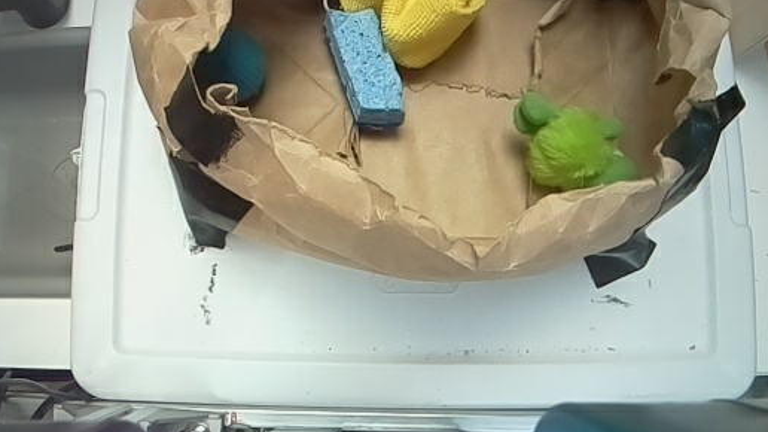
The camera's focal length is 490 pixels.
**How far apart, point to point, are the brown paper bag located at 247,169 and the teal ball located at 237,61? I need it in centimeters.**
11.9 cm

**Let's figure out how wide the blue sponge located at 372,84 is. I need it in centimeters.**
2.9 cm

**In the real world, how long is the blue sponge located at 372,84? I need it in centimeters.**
6.9 cm

